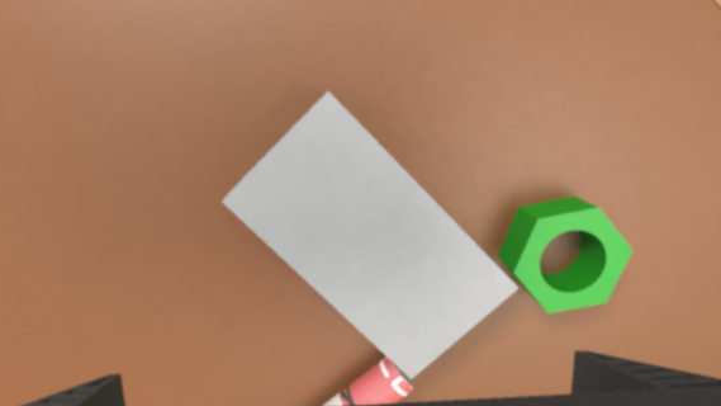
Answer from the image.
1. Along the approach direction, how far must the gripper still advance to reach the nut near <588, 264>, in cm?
6.4 centimetres
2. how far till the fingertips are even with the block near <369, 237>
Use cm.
5.2 centimetres
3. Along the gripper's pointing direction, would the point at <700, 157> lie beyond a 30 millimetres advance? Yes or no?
Yes
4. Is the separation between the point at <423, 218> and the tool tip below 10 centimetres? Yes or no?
Yes
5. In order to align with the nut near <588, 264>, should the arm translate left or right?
Right
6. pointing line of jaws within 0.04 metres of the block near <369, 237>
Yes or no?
Yes
